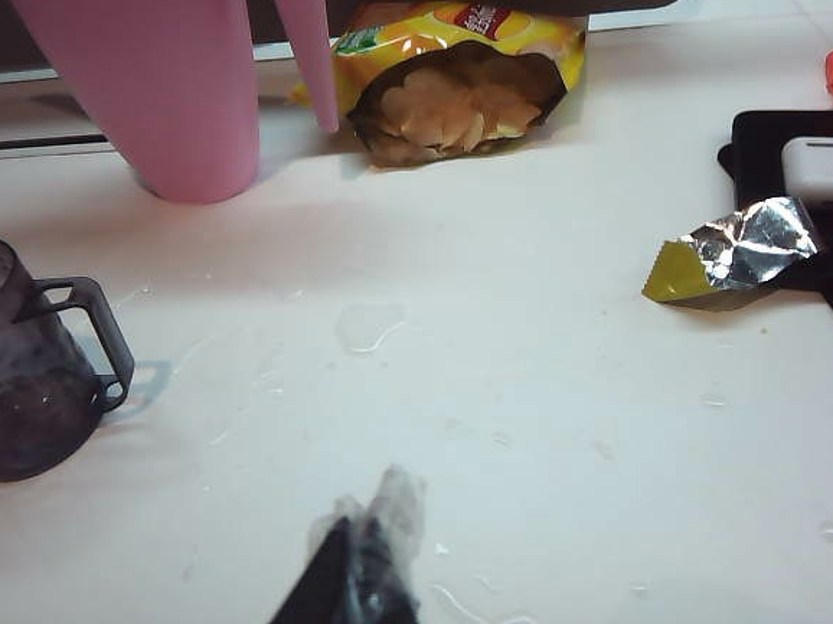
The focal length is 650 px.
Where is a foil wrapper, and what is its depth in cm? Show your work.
Position in the image: (716, 270)
Opposite edges: (652, 298), (811, 224)
Span in the image = sqrt((811 - 652)^2 + (298 - 224)^2) = 175 px
Real span: about 8.8 cm
Distance from the camera = focal length * real span / span in the image = 650 * 8.8 / 175 = 32.7 cm
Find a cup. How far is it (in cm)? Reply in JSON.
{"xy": [28, 397], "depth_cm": 30.4}
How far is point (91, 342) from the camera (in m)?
0.39
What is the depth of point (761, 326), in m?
0.34
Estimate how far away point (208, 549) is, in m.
0.28
